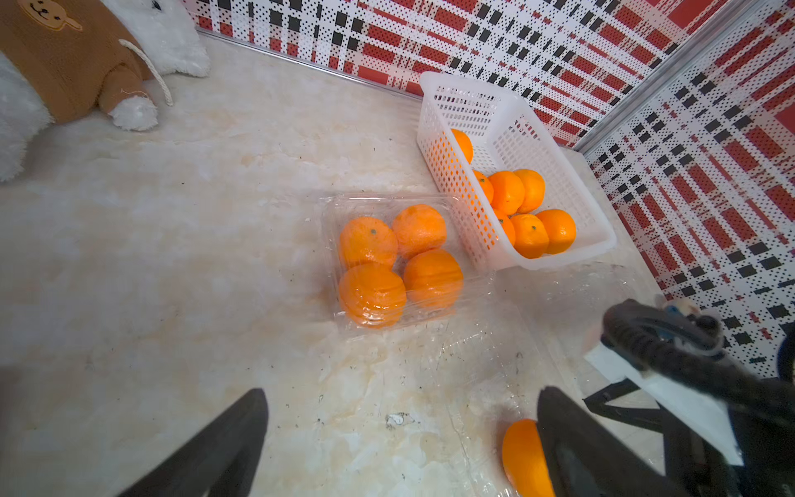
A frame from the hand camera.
As seen in the frame, on which horizontal side of the fingertips is the small round bright-orange fruit located at <432, 275>? Right
Is the container located at <343, 208> or the orange located at <371, 290> located farther from the gripper's fingertips? The container
Would the fingertips overshoot the small round bright-orange fruit located at <432, 275> if the gripper advanced 4.4 in? No
